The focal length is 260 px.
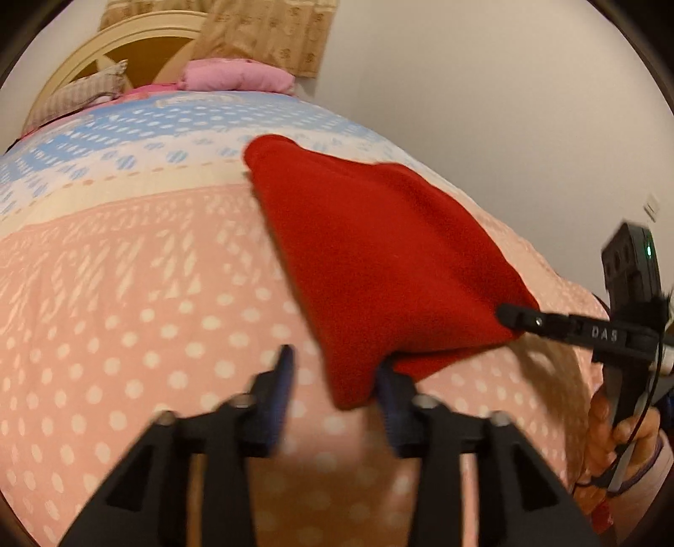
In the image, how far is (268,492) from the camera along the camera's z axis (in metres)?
0.074

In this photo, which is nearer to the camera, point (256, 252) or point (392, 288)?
point (392, 288)

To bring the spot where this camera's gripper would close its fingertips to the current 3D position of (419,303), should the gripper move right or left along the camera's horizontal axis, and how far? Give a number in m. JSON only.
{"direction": "right", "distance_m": 0.042}

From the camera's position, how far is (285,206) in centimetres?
16.9

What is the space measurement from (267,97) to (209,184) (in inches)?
30.49

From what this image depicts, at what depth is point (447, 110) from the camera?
3.426ft

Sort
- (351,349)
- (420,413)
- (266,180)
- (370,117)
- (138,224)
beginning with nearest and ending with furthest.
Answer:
(420,413)
(351,349)
(138,224)
(266,180)
(370,117)

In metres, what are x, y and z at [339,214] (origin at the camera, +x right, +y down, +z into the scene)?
(0.006, -0.043, 0.149)

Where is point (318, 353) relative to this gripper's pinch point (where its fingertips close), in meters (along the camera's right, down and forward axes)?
(-0.005, -0.001, -0.003)

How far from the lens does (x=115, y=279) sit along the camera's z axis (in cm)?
11.8

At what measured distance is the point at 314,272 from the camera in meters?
0.137

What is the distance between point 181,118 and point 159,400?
54.8 cm

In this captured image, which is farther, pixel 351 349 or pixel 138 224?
pixel 138 224

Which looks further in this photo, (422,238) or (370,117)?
(370,117)

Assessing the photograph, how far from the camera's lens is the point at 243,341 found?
0.396 ft

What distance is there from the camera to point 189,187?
0.204 meters

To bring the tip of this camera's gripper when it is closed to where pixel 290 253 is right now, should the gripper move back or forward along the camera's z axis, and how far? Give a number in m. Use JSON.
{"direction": "forward", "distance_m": 0.021}

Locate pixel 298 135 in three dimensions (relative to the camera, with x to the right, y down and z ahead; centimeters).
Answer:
(-5.5, -26.5, 39.5)

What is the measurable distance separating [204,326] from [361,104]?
1.977 metres

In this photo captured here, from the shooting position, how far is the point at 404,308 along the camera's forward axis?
4.40 inches

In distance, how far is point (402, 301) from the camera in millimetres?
114

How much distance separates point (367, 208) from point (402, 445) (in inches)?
5.66

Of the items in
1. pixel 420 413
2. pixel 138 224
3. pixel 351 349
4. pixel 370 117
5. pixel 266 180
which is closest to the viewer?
pixel 420 413

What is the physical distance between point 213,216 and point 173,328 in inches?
4.10

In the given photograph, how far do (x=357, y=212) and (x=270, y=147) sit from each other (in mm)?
129

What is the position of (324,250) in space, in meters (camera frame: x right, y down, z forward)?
(-0.002, -0.020, 0.139)

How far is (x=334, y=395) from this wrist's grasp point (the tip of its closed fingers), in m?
0.025
